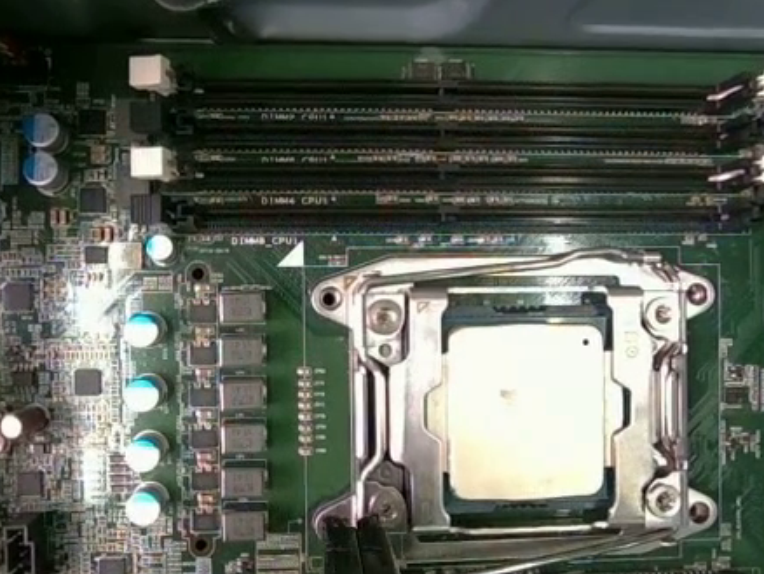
Q1. Please give distance of the green motherboard located at column 61, row 321 from the cpu located at column 527, row 407. A rough figure will do. Answer in a sentence.
A1. Going straight from the green motherboard to the cpu covers 115mm.

Q2. Tell me if the cpu is wider than 80mm. Return a boolean.
A2. False

Q3. What's the camera's distance to the green motherboard? A rough figure will do. Answer in a sentence.
A3. From where the picture was taken, the green motherboard is about 169mm away.

